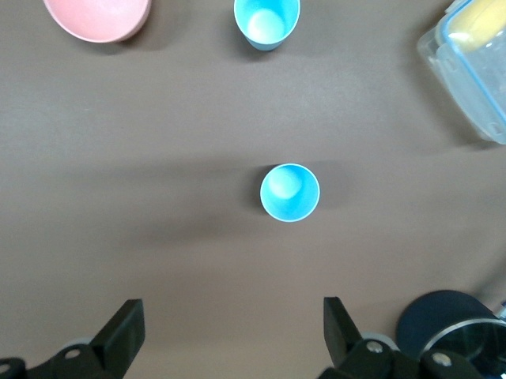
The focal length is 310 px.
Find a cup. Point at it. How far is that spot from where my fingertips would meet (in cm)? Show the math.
Where the fingertips would meet: pixel (234, 302), depth ≈ 16.4 cm
Cup: pixel (290, 187), depth ≈ 45.9 cm
Forward = object depth - fingertip depth = 45.9 - 16.4 = 29.5 cm
Right of the fingertips ≈ 6.4 cm
Down from the fingertips ≈ -6.5 cm
Straight-line distance = sqrt(forward^2 + right^2 + down^2) = sqrt(29.5^2 + 6.4^2 + (-6.5)^2) = 30.9 cm
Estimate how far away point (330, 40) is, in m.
0.42
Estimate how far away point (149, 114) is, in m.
0.45
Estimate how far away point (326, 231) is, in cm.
48.4
